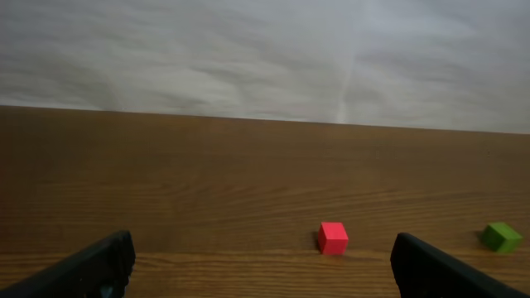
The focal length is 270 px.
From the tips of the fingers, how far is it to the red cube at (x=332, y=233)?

approx. 9.4 inches

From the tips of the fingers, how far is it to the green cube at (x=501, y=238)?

approx. 15.7 inches

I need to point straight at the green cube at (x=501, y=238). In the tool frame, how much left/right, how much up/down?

11.6 inches to the right; 7.0 inches down

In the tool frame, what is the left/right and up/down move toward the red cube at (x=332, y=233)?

2.9 inches to the right; 5.9 inches down

